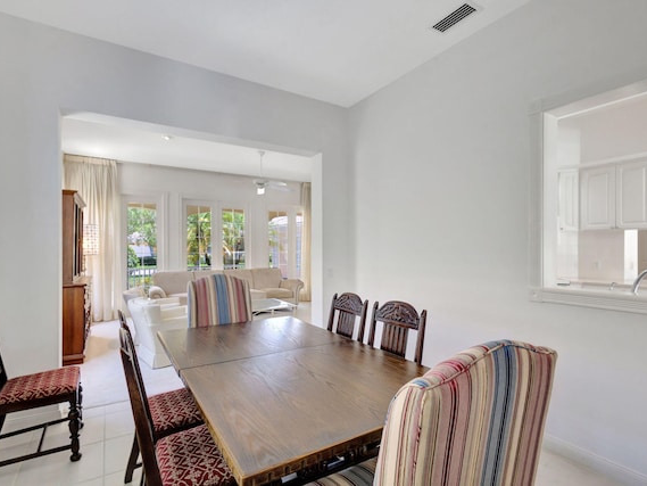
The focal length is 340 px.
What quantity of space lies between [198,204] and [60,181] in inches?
169

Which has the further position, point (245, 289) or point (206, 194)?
point (206, 194)

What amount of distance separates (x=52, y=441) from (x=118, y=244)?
4341 millimetres

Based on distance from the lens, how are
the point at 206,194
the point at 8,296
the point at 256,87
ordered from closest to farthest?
the point at 8,296
the point at 256,87
the point at 206,194

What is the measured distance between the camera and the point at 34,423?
246 centimetres

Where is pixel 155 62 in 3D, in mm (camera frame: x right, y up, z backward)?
(-1465, 1570, -2911)

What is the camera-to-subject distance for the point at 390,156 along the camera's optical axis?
3.52 m

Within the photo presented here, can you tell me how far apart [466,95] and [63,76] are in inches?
125

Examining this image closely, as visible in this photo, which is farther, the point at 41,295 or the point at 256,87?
the point at 256,87

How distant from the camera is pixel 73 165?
220 inches

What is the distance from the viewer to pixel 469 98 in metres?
2.77

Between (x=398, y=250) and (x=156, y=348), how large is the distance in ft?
9.08

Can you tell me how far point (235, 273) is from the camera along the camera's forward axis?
6.80 metres

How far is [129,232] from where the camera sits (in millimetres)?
6222

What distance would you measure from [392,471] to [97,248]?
6.08 metres

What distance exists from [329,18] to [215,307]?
235 centimetres

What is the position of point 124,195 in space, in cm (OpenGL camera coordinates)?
(-366, 88, -614)

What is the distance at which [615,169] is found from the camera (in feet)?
11.1

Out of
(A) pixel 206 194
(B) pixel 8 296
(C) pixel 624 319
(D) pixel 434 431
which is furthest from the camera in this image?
(A) pixel 206 194

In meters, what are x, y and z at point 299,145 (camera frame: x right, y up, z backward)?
(-0.27, 1.07, -3.72)

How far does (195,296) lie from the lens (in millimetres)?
2646

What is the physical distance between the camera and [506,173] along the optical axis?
8.26 ft
